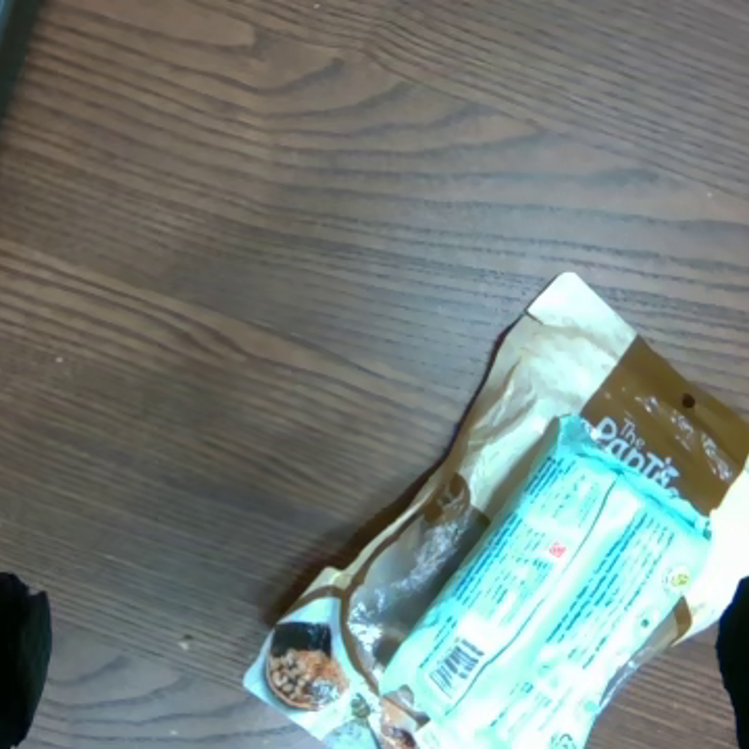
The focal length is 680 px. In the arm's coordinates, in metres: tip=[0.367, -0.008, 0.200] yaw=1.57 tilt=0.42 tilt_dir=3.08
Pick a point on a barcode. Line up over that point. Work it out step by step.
Barcode: at (456, 666)
Going straight down, the gripper lands at: (344, 434)
Offset right in the image ≈ 0.043 m
Offset up in the image ≈ -0.082 m
Image right, in the arm's axes = (cos(yaw), sin(yaw)) = (cos(1.57), sin(1.57)) = (0.001, 1.000)
Image up, in the arm's axes = (-sin(yaw), cos(yaw)) = (-1.000, 0.001)
Move = offset right * image right + offset up * image up = 0.043 * (0.001, 1.000) + (-0.082) * (-1.000, 0.001) = (0.082, 0.043) m
Goal = tip + move = (0.367, -0.008) + (0.082, 0.043) = (0.449, 0.035) m
Distance to move = sqrt(0.082^2 + 0.043^2) = 0.093 m
Lined up before the move (within 0.02 m)? 0.093 >= 0.02, so no
